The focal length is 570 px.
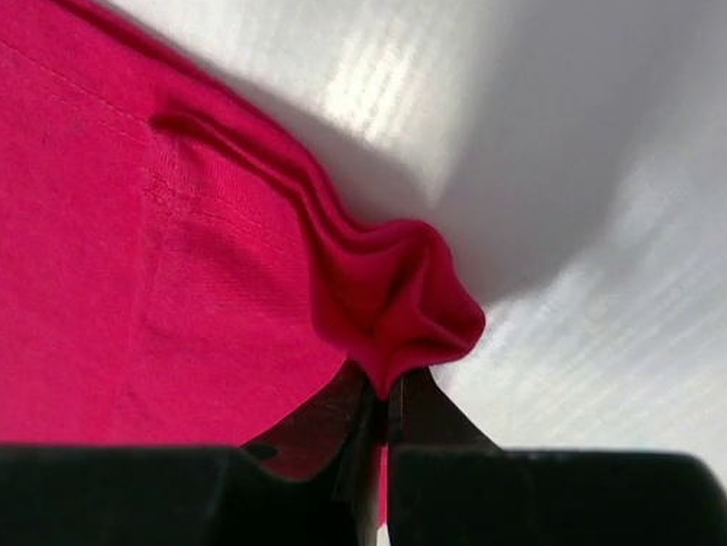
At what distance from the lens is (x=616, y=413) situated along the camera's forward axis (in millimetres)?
142

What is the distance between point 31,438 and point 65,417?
29mm

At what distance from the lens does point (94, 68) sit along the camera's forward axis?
12.5cm

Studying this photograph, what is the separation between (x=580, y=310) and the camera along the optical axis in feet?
0.412

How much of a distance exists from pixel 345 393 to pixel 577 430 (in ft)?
0.266

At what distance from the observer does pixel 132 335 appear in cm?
17.4

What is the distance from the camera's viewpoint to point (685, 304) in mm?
117

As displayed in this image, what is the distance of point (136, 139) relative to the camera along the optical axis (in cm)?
13.2

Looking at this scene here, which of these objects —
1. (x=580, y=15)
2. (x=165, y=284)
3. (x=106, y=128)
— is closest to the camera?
(x=580, y=15)

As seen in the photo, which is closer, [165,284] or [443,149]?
[443,149]

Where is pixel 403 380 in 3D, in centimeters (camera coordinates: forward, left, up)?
(10.7, -0.8, -2.0)

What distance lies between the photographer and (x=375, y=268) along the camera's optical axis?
0.129 metres

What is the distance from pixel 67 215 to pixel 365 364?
0.298 ft

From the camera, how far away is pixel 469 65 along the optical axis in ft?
0.330

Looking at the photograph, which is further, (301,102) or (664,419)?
(664,419)

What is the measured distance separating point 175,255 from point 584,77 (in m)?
0.105

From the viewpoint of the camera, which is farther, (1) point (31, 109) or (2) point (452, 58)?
(1) point (31, 109)

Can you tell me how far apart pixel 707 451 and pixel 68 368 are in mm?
195

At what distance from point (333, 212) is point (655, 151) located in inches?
2.57

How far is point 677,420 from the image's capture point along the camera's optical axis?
0.452 ft

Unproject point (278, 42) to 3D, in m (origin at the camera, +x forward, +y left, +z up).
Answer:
(0.108, 0.016, 0.043)

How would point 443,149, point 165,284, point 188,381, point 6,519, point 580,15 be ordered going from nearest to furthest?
point 6,519 < point 580,15 < point 443,149 < point 165,284 < point 188,381

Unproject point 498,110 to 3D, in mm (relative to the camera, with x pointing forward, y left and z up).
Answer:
(104, -25, 30)
